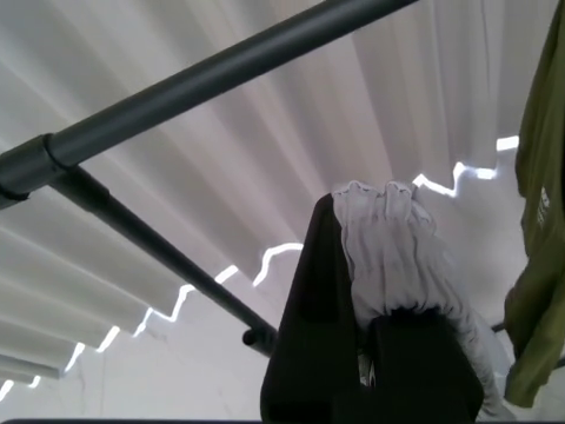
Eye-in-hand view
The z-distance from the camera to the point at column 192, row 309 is 154cm.
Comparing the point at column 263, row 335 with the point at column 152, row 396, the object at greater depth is the point at column 152, row 396.
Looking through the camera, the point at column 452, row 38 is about 98cm away.
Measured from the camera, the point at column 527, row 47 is 105cm away.
